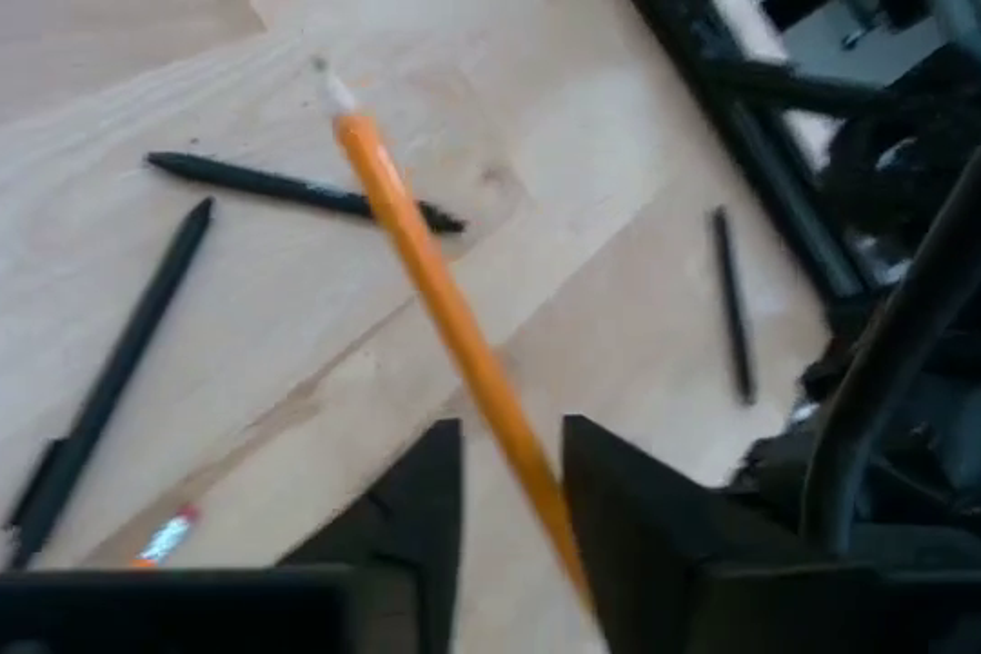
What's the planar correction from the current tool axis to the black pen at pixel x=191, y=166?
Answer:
11.5 centimeters to the left, 3.8 centimeters up.
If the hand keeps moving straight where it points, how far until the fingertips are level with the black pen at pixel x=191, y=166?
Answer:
Around 14.6 centimeters.
